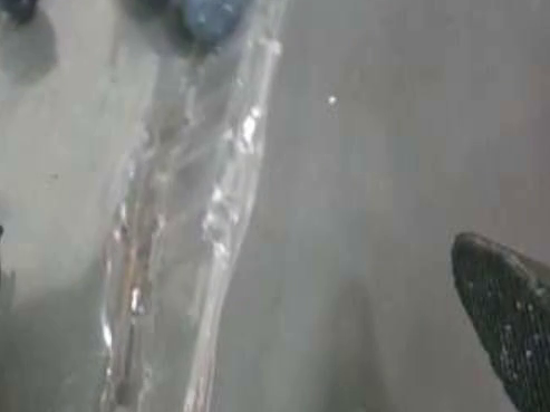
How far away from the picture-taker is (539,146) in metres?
0.213

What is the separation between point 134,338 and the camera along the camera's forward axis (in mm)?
127

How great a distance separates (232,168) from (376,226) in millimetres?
45

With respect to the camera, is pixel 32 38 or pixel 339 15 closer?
pixel 32 38

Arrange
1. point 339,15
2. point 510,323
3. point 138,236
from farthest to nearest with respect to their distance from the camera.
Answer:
point 339,15 > point 138,236 > point 510,323

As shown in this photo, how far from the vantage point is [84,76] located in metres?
0.160

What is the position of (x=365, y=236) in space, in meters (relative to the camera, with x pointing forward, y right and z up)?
(0.167, 0.026, -0.007)

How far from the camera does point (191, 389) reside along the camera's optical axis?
12.7 cm

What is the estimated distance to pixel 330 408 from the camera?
137mm

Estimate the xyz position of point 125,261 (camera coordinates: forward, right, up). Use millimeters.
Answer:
(136, -39, -11)

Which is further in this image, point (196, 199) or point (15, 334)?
point (196, 199)

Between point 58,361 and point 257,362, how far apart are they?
4.8 centimetres

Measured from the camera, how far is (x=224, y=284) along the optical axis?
143 mm

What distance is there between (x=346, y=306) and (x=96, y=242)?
0.225 feet

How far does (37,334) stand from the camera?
0.119 meters

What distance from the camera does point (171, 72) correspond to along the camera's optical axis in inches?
6.79

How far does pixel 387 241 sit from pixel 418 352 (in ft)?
0.088
